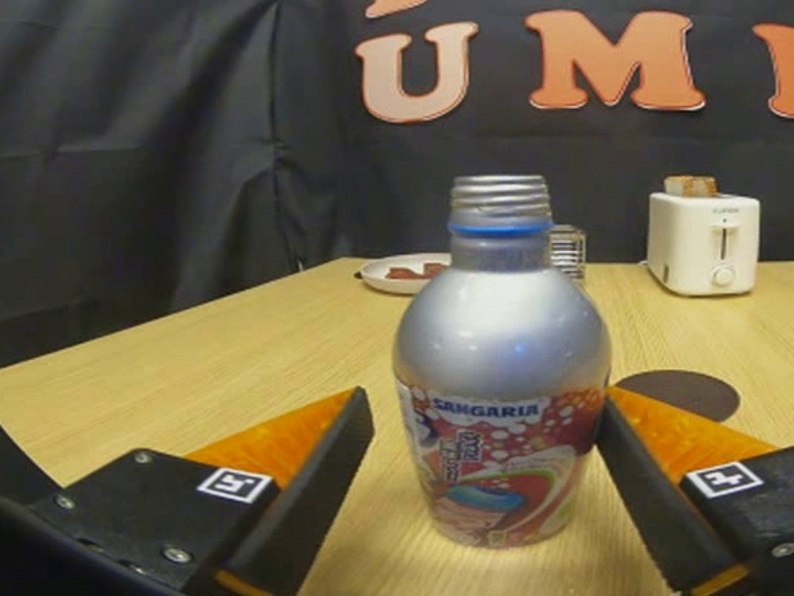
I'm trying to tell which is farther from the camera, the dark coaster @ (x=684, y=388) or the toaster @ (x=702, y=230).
The toaster.
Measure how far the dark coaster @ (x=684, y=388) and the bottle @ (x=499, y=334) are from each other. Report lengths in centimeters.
Approx. 22.6 cm.
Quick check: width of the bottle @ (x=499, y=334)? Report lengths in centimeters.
Approx. 6.4 cm.
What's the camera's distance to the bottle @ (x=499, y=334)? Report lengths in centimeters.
Approx. 11.4 cm.
